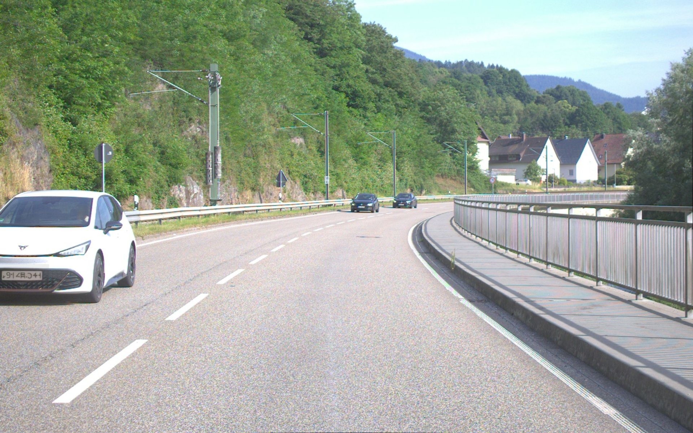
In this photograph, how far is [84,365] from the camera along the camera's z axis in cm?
1076

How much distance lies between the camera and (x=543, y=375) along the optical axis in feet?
35.0

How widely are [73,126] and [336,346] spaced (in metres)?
55.3

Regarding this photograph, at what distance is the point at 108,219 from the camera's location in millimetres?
18479

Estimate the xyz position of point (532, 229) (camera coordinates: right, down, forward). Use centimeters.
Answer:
(397, 37, 2602)

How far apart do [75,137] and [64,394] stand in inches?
2276

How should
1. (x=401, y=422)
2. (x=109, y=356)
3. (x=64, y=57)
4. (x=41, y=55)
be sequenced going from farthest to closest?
(x=64, y=57) → (x=41, y=55) → (x=109, y=356) → (x=401, y=422)

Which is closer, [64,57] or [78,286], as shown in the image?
[78,286]

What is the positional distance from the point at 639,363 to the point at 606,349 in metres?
0.98

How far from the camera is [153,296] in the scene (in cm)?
1803

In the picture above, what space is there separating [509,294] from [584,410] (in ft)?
28.1

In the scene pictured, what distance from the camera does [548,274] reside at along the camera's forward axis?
21059 millimetres

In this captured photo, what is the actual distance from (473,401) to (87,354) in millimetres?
4095

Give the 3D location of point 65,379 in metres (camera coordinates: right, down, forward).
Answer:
(-2.26, 1.35, 10.04)

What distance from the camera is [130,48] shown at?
7187 centimetres

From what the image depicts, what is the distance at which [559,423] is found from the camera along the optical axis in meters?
8.49

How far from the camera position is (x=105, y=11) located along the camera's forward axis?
2899 inches

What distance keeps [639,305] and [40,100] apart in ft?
155

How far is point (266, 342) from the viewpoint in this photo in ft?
41.9

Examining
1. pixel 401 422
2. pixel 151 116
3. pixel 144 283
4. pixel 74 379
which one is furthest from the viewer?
pixel 151 116

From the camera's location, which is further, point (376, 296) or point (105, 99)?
point (105, 99)

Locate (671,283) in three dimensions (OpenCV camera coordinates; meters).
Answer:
(3.86, 0.84, 14.55)

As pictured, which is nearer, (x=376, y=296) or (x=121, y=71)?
(x=376, y=296)
